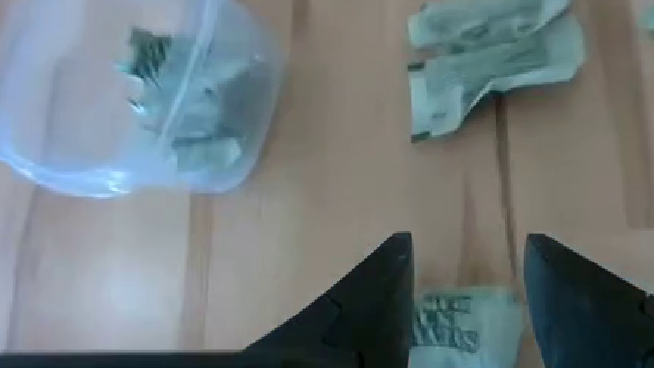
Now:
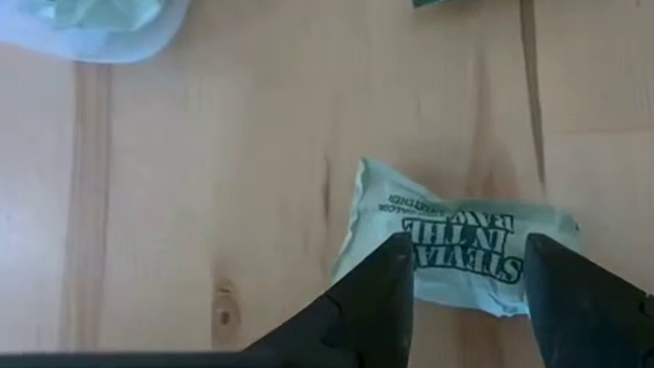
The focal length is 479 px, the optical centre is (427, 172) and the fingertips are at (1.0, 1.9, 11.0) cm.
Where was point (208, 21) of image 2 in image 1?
[274, 157]
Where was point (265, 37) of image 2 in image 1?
[312, 169]
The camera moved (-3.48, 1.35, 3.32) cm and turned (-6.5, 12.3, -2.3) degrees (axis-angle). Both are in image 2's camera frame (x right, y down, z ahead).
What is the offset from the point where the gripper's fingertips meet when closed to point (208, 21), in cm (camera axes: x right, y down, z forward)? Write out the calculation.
Same point in image 1: (274, 157)
Lens distortion: small
Without the rotation = (274, 157) rotated by (6.5, -12.3, 2.3) degrees = (150, 89)
Parallax in y = 89 - 21 = 68 px
Pixels from centre = 89 - 172 = -83 px
Depth = (focal length * move down - pixels from centre * move ahead) / parallax = (479 * 1.35 - (-83) * 3.32) / 68 = (646.65 - (-275.56)) / 68 = 922.21 / 68 = 13.6 cm
Right of the camera = (x - centre x) * depth / focal length = (208 - 427) * 13.6 / 479 = -6.2 cm
Down from the camera = (y - centre y) * depth / focal length = (21 - 172) * 13.6 / 479 = -4.3 cm
Offset = (right, down, depth) - fingertips = (-6.2, -4.3, 13.6) - (1.0, 1.9, 11.0) = (-7.2, -6.2, 2.6) cm
Between the fingers? no
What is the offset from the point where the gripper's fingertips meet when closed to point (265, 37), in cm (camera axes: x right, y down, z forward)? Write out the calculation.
Same point in image 1: (312, 169)
Lens distortion: small
Without the rotation = (312, 169) rotated by (6.5, -12.3, 2.3) degrees = (195, 104)
Parallax in x = 195 - 265 = -70 px
Pixels from centre = 195 - 427 = -232 px
Depth = (focal length * move right - pixels from centre * move ahead) / parallax = (479 * (-3.48) - (-232) * 3.32) / (-70) = (-1666.92 - (-770.24)) / (-70) = -896.68 / (-70) = 12.8 cm
Right of the camera = (x - centre x) * depth / focal length = (265 - 427) * 12.8 / 479 = -4.3 cm
Down from the camera = (y - centre y) * depth / focal length = (37 - 172) * 12.8 / 479 = -3.6 cm
Offset = (right, down, depth) - fingertips = (-4.3, -3.6, 12.8) - (1.0, 1.9, 11.0) = (-5.3, -5.5, 1.8) cm
Between the fingers? no
